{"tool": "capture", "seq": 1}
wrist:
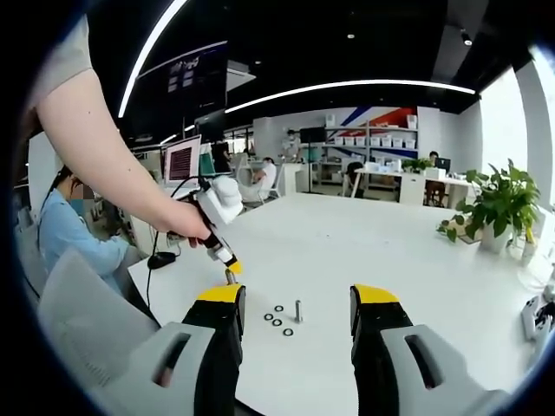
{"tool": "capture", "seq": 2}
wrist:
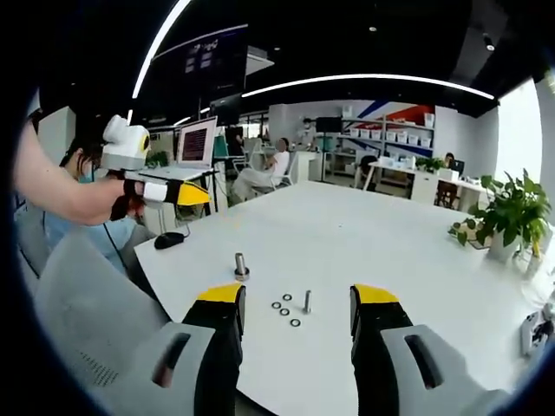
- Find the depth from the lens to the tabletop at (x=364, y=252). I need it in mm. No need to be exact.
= 487
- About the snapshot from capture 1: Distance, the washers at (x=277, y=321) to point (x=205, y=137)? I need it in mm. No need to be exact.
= 2078
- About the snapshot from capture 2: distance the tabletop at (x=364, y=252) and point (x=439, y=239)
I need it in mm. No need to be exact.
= 353
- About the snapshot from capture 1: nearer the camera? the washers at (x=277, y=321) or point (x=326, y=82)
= washers at (x=277, y=321)
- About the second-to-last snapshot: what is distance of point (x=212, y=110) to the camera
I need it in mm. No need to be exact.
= 661
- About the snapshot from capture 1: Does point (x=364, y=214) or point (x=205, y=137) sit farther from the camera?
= point (x=205, y=137)
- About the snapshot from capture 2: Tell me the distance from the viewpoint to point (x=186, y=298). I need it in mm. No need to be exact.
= 301
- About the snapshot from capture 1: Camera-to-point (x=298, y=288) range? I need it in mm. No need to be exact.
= 396
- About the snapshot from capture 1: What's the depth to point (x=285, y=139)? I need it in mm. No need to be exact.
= 5646
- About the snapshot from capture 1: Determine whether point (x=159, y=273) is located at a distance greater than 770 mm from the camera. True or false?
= false
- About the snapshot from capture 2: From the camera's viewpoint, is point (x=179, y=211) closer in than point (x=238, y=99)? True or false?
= false
